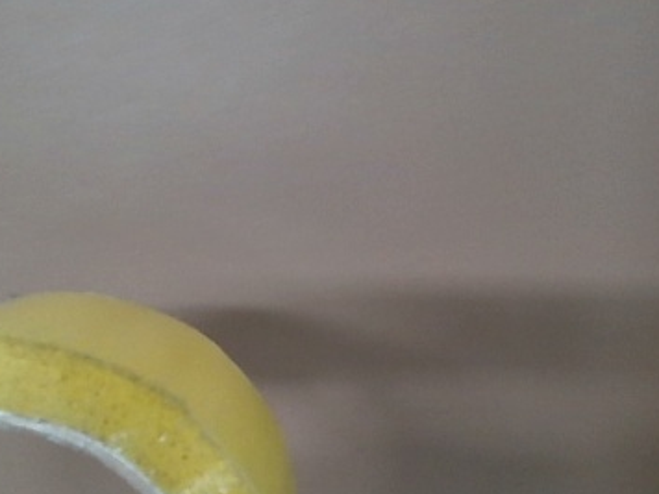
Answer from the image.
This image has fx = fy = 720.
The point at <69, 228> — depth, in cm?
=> Its depth is about 26.3 cm.
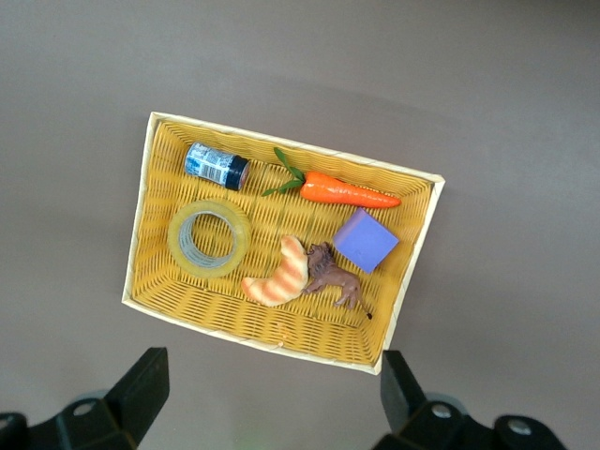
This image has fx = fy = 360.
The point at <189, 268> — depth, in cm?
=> Its depth is about 51.2 cm.
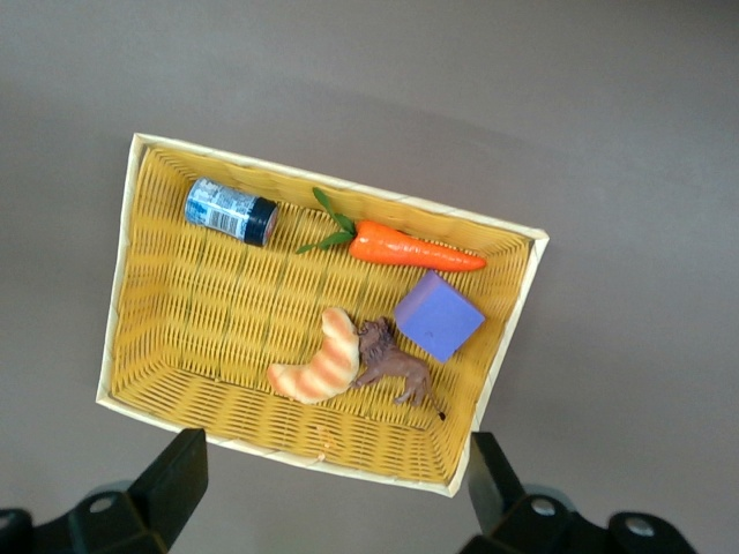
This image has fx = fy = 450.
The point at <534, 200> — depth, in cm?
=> Its depth is about 46.7 cm.
